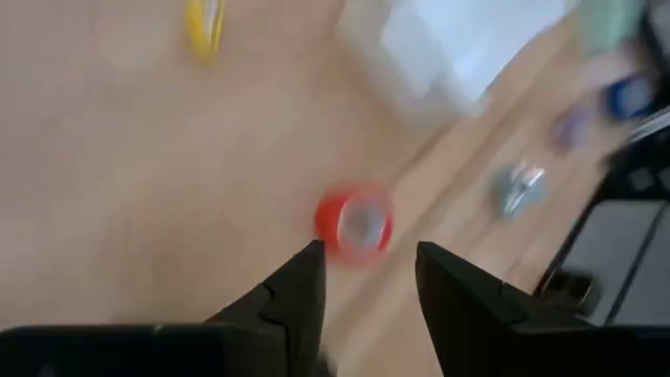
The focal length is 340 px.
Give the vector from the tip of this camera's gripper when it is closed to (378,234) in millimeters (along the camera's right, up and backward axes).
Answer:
(23, -15, -164)

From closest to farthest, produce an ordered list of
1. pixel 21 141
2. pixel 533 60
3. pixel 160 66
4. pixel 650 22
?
pixel 21 141
pixel 160 66
pixel 533 60
pixel 650 22

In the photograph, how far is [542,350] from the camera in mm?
49

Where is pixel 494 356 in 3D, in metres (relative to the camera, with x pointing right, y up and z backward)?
(0.029, -0.030, -0.062)

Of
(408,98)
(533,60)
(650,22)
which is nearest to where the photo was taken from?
(408,98)

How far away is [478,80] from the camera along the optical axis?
0.28 metres

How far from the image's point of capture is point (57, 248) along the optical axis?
0.20 meters

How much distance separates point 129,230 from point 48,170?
56 millimetres

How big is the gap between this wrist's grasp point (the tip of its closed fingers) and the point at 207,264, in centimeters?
16.5

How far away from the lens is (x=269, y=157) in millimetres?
257

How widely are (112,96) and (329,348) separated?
24.2 cm

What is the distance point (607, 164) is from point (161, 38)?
0.56 metres

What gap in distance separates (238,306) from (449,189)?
305mm

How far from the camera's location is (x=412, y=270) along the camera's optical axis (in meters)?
0.32

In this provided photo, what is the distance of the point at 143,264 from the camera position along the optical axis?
21.9 centimetres

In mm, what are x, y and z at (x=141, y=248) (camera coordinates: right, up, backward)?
(-127, -37, -218)

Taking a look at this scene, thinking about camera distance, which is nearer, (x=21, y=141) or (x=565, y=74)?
(x=21, y=141)

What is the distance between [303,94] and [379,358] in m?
0.24

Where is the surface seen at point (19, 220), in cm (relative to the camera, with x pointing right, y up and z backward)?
(-18.1, -1.6, -19.1)

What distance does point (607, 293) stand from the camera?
1.274ft

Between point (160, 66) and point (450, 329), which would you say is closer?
point (450, 329)

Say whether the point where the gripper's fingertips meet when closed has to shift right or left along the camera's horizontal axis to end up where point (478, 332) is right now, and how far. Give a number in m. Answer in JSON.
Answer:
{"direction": "right", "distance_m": 0.018}

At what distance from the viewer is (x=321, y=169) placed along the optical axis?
27.6cm

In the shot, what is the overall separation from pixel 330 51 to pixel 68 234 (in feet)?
0.74

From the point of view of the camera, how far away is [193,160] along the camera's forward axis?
0.23m

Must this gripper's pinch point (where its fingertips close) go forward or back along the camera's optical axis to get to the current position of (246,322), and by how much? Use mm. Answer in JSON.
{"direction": "back", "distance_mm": 50}

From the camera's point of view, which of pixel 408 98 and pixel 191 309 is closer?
pixel 191 309
